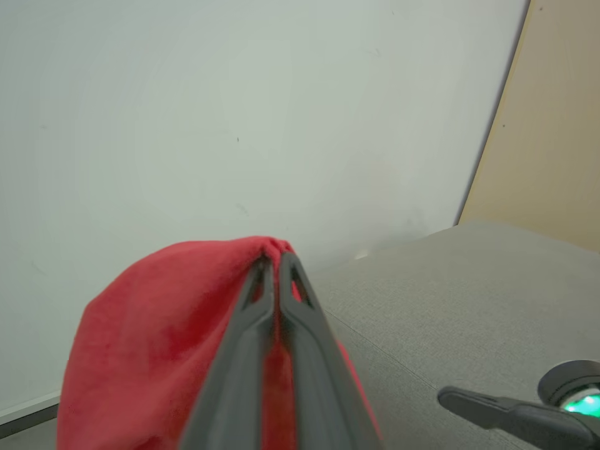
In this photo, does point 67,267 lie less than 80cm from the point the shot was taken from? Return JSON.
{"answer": true}
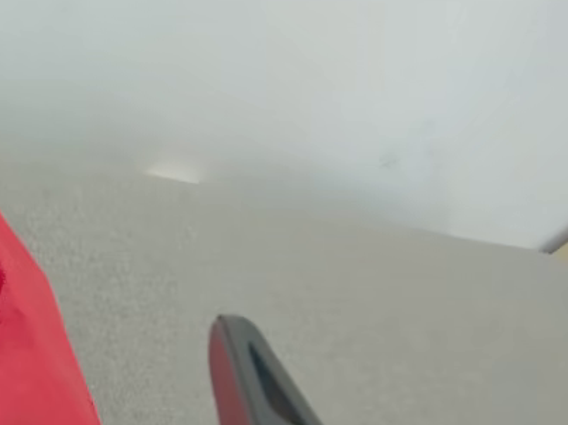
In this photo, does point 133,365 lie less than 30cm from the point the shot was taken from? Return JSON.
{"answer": false}
